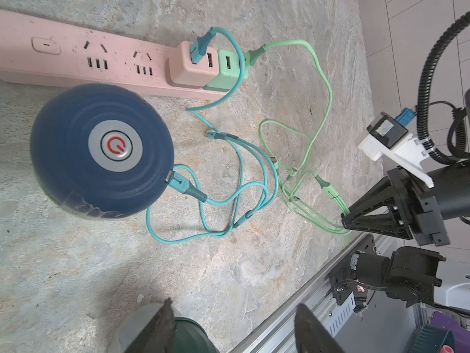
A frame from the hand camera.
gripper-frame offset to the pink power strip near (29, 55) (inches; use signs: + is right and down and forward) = (-6.4, -3.7, 5.4)
